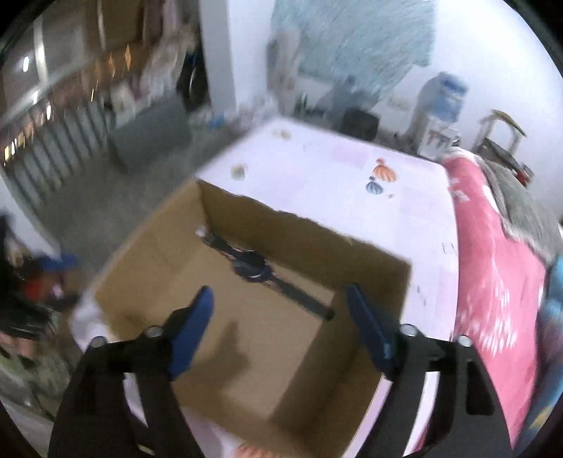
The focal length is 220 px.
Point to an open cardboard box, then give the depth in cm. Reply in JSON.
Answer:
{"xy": [372, 267], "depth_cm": 22.9}

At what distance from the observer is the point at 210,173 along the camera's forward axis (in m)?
0.469

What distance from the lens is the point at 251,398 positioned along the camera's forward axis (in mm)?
210

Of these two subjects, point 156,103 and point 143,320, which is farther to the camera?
point 156,103

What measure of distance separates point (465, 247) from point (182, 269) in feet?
1.667

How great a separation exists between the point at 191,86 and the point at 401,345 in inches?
83.11

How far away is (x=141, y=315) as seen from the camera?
0.884ft

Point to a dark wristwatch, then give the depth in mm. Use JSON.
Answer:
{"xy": [252, 269], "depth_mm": 311}

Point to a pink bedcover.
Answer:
(493, 267)

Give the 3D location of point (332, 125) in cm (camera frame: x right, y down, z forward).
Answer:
(44.1, -88.5, 158.7)

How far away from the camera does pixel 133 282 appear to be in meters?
0.251

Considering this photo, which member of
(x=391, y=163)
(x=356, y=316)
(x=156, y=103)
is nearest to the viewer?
(x=356, y=316)

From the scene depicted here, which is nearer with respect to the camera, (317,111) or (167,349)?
(167,349)

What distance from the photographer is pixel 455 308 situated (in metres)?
0.251

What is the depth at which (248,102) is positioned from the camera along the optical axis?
1495 mm

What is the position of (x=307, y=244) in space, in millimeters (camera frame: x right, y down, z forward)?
(35, 13, 266)

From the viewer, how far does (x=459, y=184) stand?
0.395m

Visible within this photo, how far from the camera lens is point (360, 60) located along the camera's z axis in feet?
3.952

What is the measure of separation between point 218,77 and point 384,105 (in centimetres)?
134.7

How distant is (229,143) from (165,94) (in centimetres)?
61.3

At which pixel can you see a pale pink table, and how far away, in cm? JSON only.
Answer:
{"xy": [316, 165], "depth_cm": 48.4}
